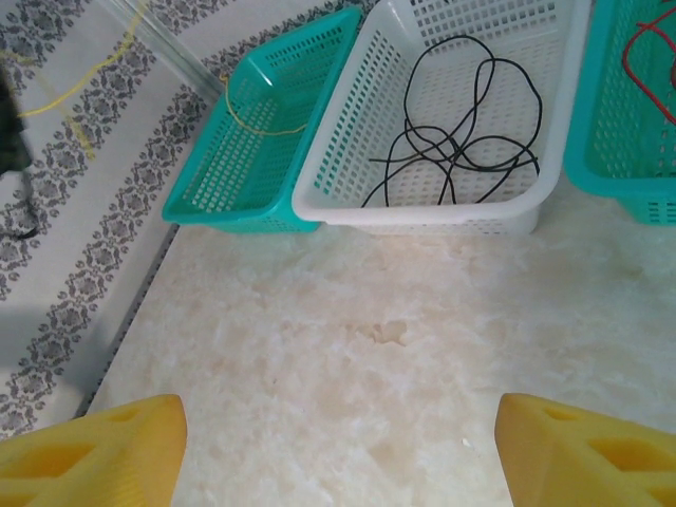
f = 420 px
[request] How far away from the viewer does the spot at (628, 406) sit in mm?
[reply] 293 mm
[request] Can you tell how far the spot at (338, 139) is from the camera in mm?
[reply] 491 mm
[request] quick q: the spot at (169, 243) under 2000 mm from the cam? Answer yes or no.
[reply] Yes
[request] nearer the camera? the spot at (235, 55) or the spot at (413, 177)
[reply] The spot at (413, 177)
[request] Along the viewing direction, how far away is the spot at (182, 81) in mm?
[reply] 870 mm
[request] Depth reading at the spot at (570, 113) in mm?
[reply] 308 mm
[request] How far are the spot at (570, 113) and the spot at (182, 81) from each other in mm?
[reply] 799 mm
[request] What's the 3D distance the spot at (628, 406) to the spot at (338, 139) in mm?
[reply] 377 mm
